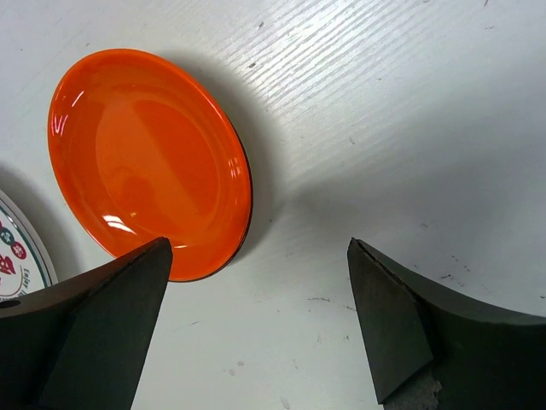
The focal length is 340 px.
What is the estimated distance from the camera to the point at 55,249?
0.997ft

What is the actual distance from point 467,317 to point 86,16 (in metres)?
0.264

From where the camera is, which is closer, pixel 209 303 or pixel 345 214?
pixel 345 214

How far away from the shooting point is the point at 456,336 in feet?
0.205

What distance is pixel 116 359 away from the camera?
0.099 m

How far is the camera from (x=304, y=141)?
0.202 metres

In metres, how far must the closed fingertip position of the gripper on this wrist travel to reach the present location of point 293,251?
0.085

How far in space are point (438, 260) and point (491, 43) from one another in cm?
12.0

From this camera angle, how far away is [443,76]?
0.169 m

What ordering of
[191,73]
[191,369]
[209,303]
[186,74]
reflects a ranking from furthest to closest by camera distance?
[191,369]
[209,303]
[191,73]
[186,74]

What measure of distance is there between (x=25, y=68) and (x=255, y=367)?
293 millimetres

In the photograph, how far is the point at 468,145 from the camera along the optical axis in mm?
177

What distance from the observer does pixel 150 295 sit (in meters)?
0.126

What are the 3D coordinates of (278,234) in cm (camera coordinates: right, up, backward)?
(0.4, -1.7, -22.9)

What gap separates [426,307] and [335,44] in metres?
0.151

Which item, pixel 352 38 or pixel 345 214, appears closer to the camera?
pixel 352 38

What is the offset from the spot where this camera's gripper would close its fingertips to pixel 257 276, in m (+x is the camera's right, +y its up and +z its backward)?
(-0.006, -0.032, -0.098)

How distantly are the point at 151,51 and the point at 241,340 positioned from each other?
0.733 feet

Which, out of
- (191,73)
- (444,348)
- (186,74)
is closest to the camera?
(444,348)

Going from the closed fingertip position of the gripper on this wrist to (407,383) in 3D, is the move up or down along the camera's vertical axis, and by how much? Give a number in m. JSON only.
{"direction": "down", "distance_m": 0.028}

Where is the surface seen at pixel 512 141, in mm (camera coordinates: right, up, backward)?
(123, 35, -170)

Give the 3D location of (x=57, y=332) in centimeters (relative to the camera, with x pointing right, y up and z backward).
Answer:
(-4.7, -2.7, -7.2)

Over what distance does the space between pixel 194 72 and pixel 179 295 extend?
174 mm

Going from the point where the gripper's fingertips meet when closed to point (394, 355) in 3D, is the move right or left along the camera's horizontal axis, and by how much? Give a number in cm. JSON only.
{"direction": "right", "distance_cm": 4.1}

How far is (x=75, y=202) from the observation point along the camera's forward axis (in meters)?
0.242

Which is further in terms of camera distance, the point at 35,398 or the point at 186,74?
the point at 186,74

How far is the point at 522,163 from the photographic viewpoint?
0.172 m
